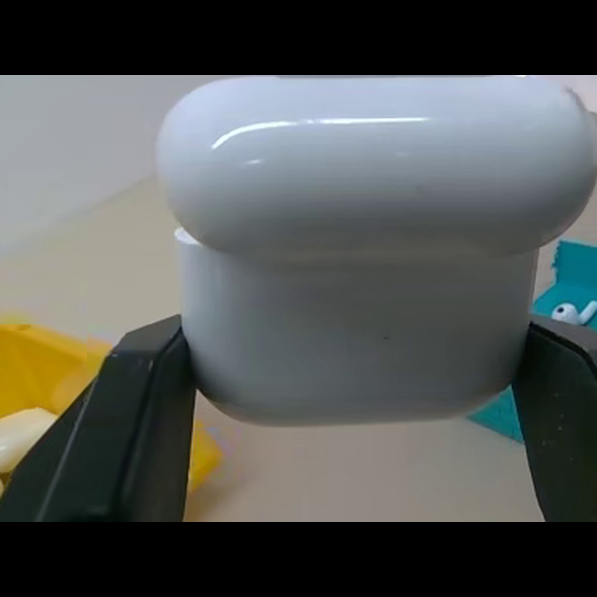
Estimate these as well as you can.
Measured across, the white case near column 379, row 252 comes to 0.045 m.
